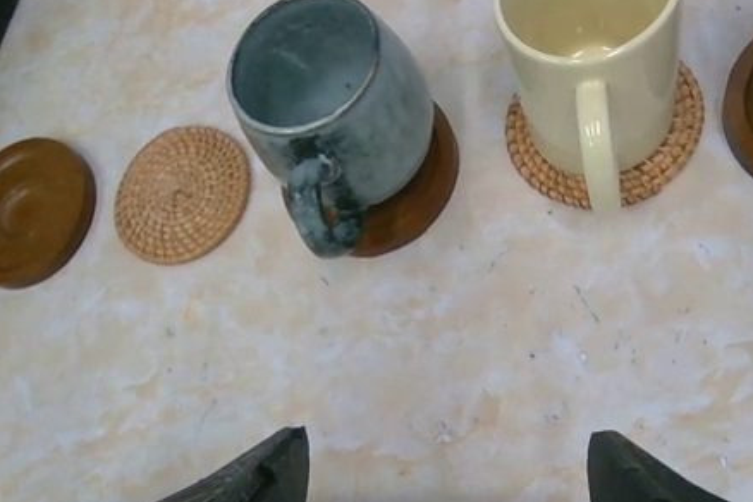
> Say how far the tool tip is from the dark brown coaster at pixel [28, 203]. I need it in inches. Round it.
18 in.
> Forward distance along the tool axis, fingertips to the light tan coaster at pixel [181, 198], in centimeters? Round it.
27 cm.
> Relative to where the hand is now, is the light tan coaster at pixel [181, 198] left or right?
Left.
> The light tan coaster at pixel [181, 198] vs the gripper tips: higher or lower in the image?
Higher.
